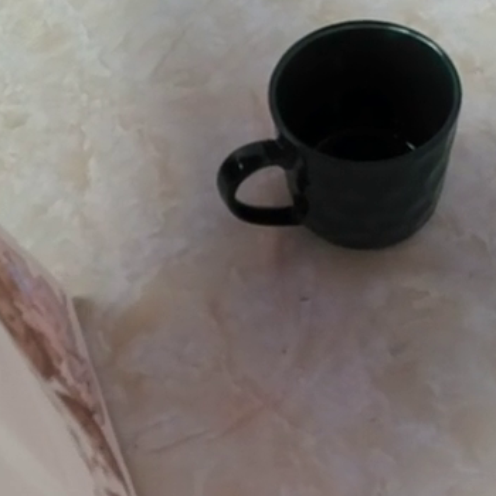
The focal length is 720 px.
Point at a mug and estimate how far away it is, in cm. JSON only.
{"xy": [364, 94], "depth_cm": 37.4}
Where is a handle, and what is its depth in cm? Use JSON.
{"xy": [254, 158], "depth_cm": 32.4}
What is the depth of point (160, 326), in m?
0.377
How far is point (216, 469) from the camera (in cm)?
34.5
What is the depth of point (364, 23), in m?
0.338
